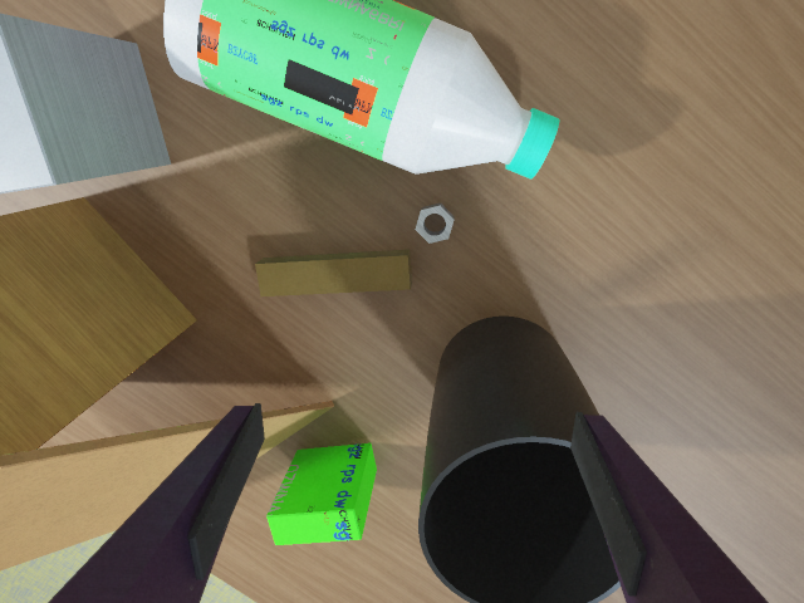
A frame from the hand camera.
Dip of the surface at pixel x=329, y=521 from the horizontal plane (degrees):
0 deg
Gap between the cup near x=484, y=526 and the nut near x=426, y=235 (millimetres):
55 mm
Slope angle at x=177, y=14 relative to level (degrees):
11 deg
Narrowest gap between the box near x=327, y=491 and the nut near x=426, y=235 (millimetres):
144 mm
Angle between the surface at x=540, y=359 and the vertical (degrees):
2 deg
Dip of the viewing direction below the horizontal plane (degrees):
70 deg
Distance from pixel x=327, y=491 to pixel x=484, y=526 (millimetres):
100 mm
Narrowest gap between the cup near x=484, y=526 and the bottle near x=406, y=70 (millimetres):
82 mm
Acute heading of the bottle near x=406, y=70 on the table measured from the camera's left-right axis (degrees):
21 deg
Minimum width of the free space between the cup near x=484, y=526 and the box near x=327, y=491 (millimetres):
56 mm
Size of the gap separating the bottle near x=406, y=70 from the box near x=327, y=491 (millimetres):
182 mm
